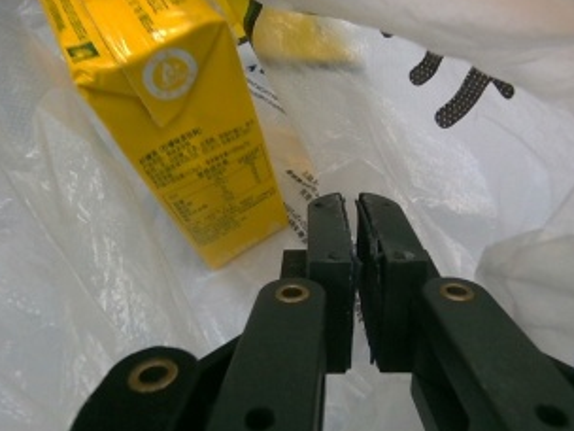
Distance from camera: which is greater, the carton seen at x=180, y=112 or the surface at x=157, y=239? surface at x=157, y=239
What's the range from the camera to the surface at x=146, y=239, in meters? 0.201
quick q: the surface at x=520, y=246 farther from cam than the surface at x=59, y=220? nope
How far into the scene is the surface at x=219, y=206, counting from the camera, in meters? 0.156
